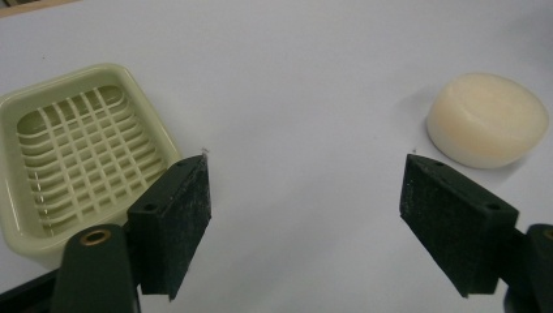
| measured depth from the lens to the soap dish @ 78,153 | 169 mm. |
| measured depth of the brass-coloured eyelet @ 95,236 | 66 mm. |
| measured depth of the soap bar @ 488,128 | 169 mm. |
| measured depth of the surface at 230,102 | 222 mm. |
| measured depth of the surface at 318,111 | 219 mm. |
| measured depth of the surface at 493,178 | 187 mm. |
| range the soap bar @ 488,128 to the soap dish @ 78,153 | 248 mm. |
